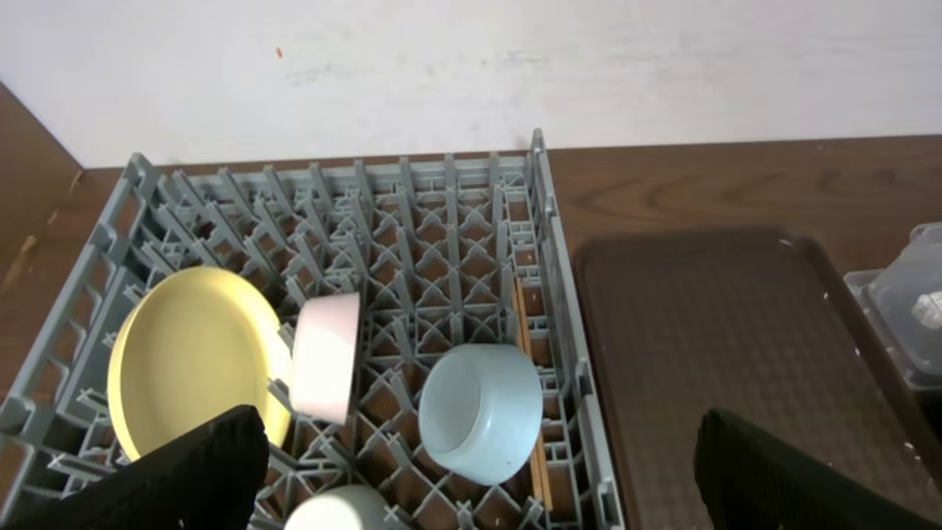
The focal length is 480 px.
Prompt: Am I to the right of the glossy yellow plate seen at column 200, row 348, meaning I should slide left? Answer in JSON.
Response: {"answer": true}

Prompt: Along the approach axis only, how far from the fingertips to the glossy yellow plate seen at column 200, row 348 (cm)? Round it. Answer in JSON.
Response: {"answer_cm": 26}

